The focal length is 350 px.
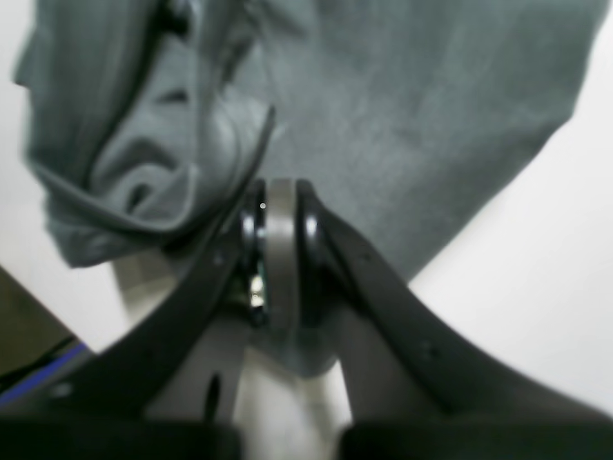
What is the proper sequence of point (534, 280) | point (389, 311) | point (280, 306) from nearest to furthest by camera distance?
point (389, 311), point (280, 306), point (534, 280)

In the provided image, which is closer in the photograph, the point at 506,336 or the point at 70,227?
the point at 70,227

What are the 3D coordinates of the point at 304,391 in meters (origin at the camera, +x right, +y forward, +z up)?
(-0.001, 0.205, -0.093)

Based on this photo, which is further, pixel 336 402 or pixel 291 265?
pixel 336 402

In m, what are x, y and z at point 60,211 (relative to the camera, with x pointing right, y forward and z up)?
(-0.083, 0.113, 0.006)

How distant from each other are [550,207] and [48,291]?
10.79 inches

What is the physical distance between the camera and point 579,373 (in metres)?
0.189

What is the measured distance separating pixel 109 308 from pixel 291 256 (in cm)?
16.2

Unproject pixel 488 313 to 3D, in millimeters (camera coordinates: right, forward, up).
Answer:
(93, 186, -43)

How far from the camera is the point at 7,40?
172mm

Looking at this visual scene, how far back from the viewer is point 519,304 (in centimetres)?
18.4

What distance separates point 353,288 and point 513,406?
0.112 ft

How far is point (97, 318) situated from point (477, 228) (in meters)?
0.216

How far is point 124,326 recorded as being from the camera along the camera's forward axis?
203 millimetres

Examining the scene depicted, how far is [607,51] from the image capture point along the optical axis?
159mm

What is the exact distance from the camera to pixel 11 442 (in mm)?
35

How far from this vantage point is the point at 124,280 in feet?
0.642

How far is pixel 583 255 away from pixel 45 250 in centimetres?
28.5

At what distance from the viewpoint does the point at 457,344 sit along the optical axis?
6.2 centimetres

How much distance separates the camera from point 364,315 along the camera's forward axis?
70 millimetres

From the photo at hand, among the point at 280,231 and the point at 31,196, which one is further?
the point at 31,196

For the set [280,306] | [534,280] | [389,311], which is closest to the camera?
[389,311]

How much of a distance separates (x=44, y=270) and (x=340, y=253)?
19.9cm
